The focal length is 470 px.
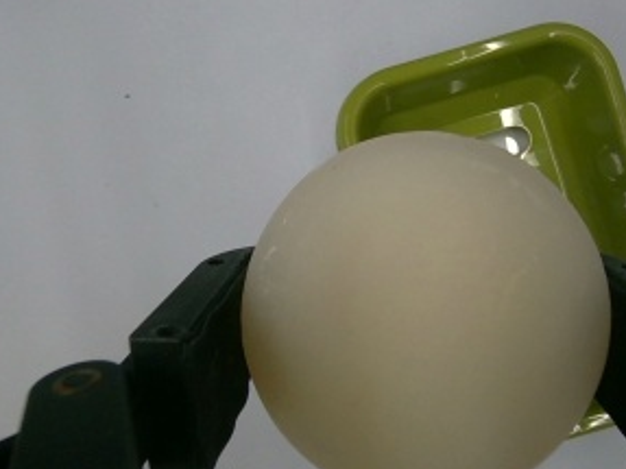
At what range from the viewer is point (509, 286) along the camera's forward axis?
2.77 inches

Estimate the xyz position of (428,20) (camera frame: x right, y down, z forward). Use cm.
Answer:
(4.6, -8.5, 18.4)

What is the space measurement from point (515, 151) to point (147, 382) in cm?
15.0

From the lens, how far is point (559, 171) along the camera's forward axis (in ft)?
0.54

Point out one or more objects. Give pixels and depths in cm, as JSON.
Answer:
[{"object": "cream ball", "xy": [426, 313], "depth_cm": 7.1}, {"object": "green tray", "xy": [581, 101], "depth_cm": 15.3}]

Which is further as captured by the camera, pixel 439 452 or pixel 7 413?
pixel 7 413

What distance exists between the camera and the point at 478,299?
0.231 feet

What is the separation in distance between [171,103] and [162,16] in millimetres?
36

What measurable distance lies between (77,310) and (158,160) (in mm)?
68

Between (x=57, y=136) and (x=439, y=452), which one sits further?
(x=57, y=136)

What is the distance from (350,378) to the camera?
75 millimetres

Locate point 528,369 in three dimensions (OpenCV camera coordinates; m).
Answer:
(0.034, 0.022, 0.071)

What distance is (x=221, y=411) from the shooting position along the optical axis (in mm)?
79

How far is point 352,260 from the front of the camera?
0.243ft

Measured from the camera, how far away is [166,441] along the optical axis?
7.1cm

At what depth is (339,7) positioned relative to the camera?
0.19m

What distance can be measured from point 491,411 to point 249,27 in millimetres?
173
